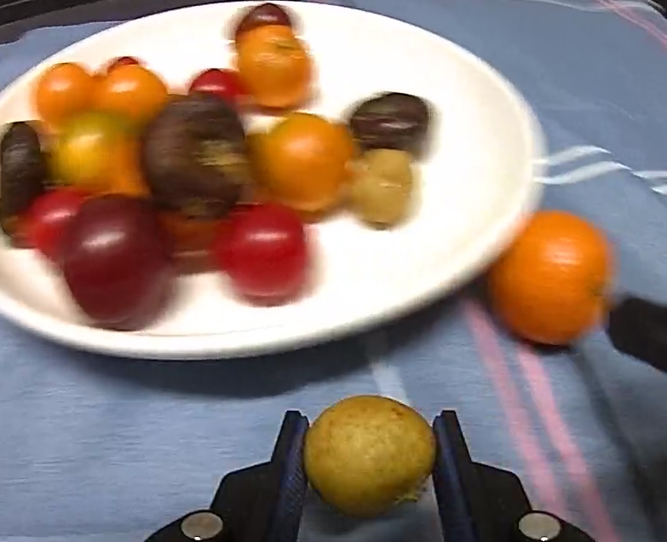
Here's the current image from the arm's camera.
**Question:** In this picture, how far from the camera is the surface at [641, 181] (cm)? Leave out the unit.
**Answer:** 24

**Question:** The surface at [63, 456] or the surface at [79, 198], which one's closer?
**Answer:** surface at [63, 456]

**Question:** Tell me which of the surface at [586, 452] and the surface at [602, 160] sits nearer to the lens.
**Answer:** surface at [586, 452]

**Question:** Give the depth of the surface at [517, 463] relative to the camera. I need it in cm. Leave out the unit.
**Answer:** 14

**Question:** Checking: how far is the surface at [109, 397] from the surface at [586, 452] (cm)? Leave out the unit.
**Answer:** 15

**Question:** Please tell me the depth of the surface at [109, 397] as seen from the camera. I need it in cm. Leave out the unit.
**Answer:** 15

